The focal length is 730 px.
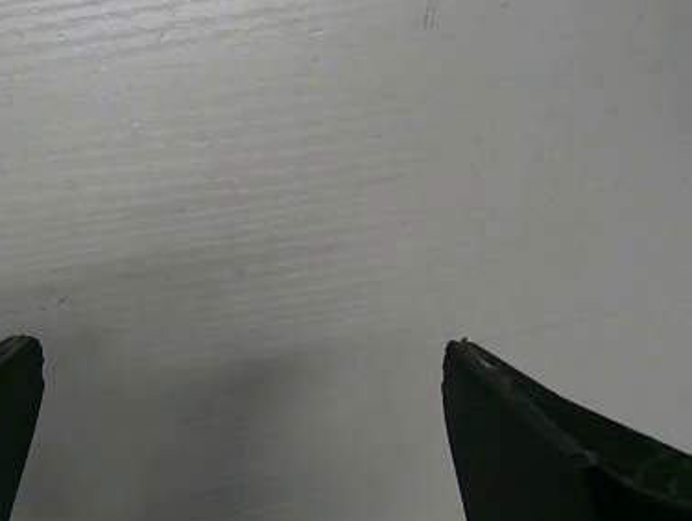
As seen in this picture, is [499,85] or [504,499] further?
[499,85]

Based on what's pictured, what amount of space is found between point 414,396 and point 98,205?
0.408ft

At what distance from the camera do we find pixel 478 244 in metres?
0.251

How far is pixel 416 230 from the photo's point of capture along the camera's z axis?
24.3 centimetres

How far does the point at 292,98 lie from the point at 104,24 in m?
0.059

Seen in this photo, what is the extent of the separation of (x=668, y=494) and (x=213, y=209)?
6.64 inches

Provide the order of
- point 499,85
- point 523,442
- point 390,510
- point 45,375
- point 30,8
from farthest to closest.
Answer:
point 390,510 → point 499,85 → point 45,375 → point 30,8 → point 523,442

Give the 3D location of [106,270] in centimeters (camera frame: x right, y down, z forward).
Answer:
(-7.3, 0.3, 21.6)

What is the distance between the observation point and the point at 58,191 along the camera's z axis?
0.679 feet

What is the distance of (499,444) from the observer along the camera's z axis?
0.116 meters

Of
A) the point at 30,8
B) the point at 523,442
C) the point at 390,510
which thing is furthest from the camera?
the point at 390,510

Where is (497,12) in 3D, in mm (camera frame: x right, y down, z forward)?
(47, -78, 236)

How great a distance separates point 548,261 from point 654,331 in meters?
0.054

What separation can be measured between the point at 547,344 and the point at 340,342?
0.253 feet

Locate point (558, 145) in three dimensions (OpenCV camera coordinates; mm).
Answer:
(71, -39, 252)

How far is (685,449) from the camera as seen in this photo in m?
0.296

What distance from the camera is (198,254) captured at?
0.223 m

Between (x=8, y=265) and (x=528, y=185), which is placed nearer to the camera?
(x=8, y=265)

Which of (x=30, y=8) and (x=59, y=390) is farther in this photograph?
(x=59, y=390)

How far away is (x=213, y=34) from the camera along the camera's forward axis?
21.2 cm

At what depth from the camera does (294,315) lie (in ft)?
0.776

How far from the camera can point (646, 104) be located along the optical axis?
259mm
